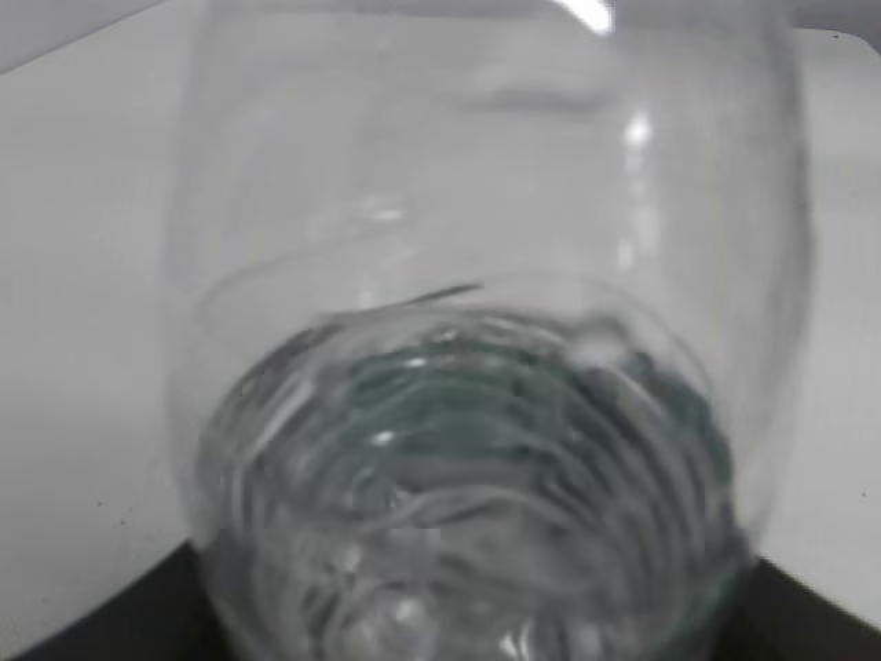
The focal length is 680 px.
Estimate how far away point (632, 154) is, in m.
0.351
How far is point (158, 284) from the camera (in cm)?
25.8
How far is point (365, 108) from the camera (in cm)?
37.5
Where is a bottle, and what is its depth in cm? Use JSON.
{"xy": [487, 255], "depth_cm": 28.9}
